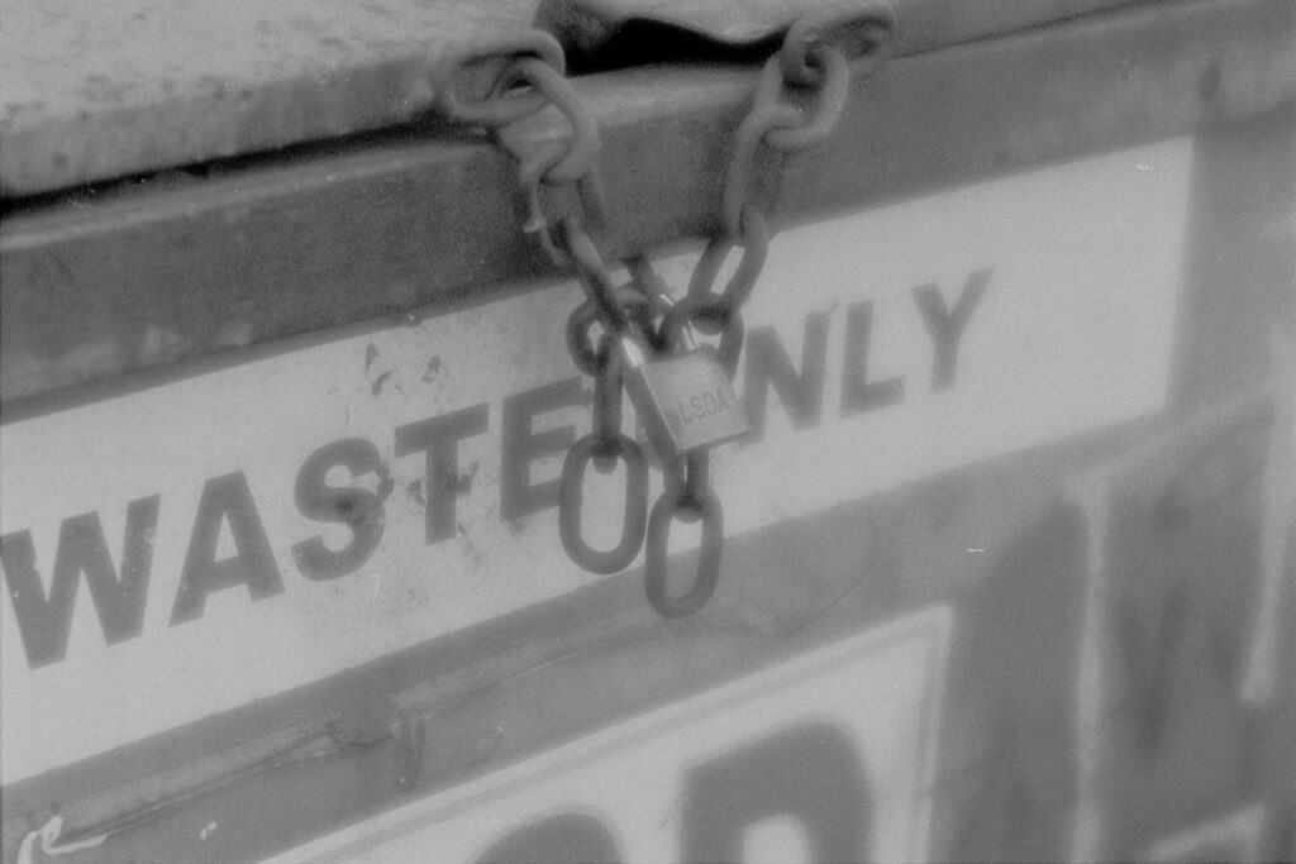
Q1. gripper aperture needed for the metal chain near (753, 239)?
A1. 2.4 cm

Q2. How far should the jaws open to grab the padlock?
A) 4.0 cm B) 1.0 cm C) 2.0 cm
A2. A) 4.0 cm

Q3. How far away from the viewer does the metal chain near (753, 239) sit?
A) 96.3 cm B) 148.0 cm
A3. A) 96.3 cm

